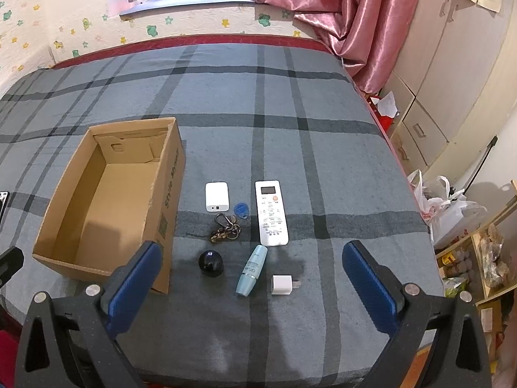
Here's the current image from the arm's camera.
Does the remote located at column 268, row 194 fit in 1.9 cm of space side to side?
No.
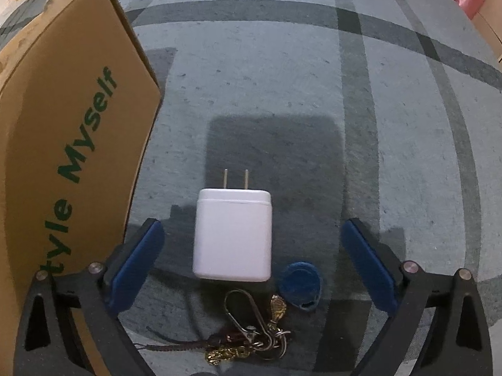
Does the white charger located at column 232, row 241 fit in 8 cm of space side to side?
Yes.
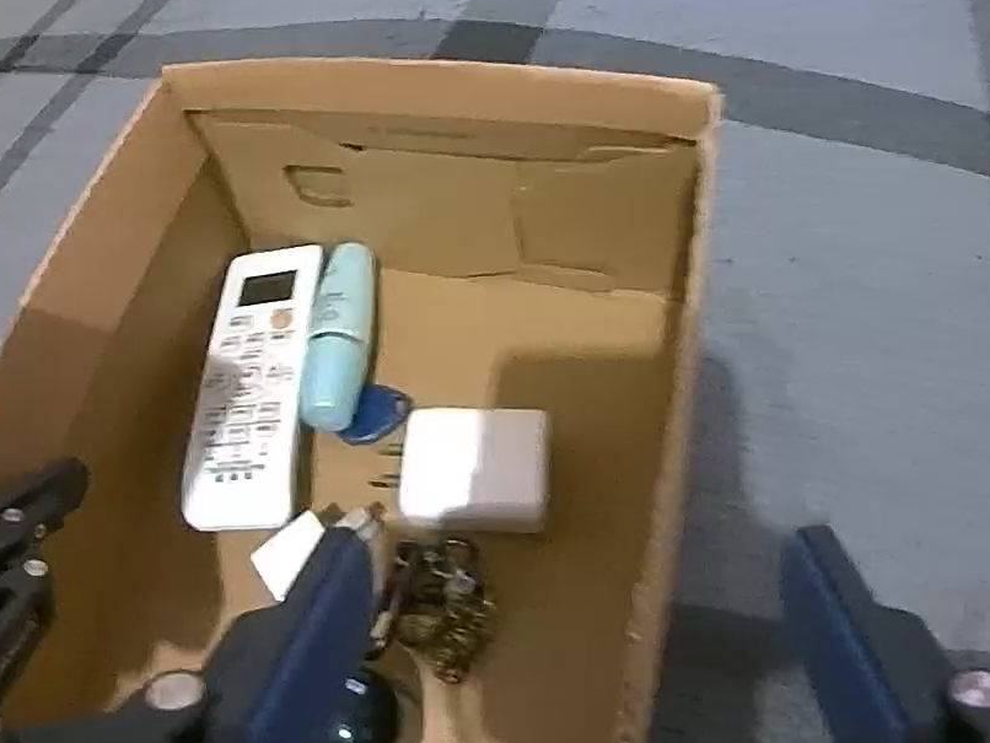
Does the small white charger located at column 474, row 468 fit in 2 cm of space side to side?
No.
